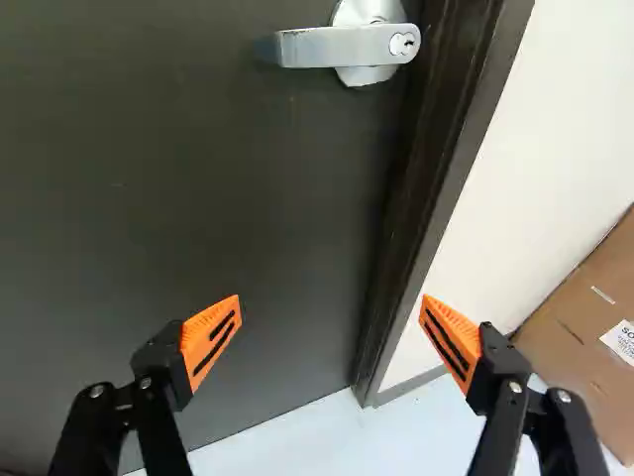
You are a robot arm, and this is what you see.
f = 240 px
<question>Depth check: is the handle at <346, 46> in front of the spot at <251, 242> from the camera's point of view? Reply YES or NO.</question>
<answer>YES</answer>
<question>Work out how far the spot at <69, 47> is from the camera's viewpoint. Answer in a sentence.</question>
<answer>The spot at <69, 47> is at a depth of 6.8 in.</answer>
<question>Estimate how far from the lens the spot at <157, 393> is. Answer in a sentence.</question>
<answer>The camera depth at the spot at <157, 393> is 3.9 in.</answer>
